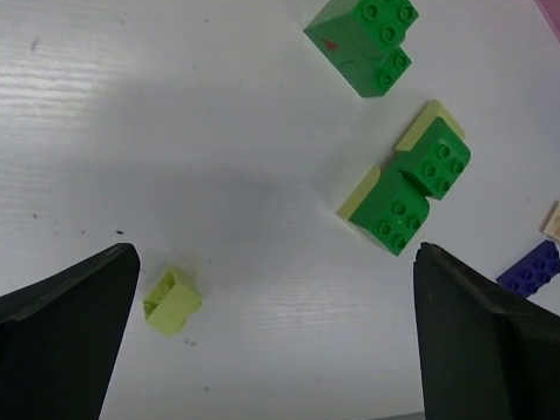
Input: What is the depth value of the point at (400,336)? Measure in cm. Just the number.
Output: 38.6
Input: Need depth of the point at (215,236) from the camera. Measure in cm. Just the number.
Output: 31.4
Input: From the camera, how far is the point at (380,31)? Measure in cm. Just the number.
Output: 25.1
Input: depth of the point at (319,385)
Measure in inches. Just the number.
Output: 14.5
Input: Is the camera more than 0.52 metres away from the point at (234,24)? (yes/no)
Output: No
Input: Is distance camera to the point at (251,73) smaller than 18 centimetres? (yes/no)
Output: No
